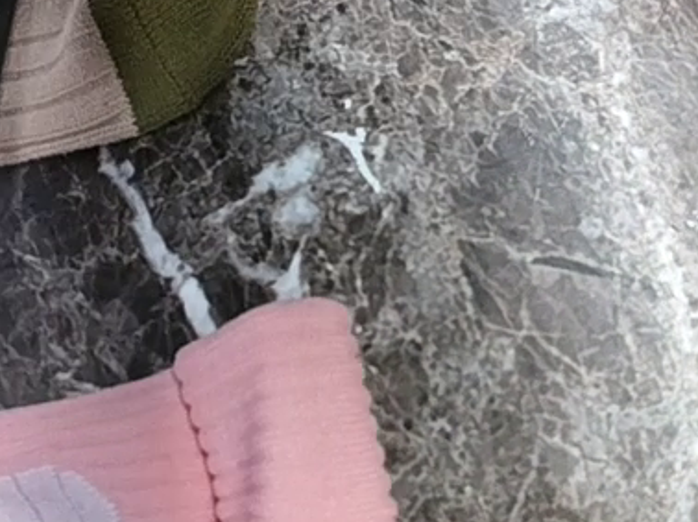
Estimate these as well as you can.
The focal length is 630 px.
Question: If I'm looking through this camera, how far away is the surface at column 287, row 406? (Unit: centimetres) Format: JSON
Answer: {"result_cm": 9.8}

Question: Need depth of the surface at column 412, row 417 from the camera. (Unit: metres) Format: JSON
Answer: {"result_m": 0.119}

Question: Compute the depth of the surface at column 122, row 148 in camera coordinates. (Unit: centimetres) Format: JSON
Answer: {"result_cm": 14.2}

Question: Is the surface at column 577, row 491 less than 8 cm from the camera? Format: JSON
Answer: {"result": false}

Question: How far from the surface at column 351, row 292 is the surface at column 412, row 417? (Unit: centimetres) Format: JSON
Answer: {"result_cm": 2.7}

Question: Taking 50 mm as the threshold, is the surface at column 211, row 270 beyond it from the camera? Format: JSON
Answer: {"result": true}

